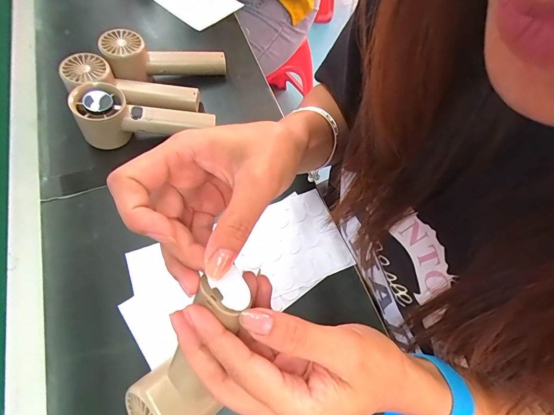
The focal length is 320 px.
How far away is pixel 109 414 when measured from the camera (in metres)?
0.282

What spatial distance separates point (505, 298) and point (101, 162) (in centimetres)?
42.1

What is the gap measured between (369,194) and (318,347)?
5.26 inches

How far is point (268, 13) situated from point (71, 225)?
67.5cm

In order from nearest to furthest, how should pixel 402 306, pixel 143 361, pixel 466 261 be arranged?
pixel 466 261 < pixel 402 306 < pixel 143 361

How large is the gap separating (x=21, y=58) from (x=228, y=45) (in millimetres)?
344

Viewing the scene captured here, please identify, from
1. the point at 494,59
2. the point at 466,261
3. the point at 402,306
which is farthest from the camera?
the point at 402,306

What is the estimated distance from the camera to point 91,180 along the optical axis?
0.385 m

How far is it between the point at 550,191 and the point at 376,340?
11.9 cm

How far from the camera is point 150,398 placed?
22.8 cm

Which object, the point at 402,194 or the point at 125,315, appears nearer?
the point at 402,194

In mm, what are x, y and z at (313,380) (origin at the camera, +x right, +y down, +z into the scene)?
(19, 91, 171)

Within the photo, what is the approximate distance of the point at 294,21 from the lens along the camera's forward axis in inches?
31.08

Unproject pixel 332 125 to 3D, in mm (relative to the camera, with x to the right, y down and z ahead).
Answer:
(52, -78, 306)

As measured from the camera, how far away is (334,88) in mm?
359

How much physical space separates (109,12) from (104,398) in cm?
61.9

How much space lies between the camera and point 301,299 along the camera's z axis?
0.329 metres

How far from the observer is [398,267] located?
0.867 feet

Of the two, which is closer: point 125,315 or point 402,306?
point 402,306

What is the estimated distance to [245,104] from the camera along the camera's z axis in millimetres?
511

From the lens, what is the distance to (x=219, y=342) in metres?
0.169

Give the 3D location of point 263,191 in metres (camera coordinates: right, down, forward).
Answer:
(-0.008, -0.009, 0.177)

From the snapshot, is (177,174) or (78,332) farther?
(78,332)
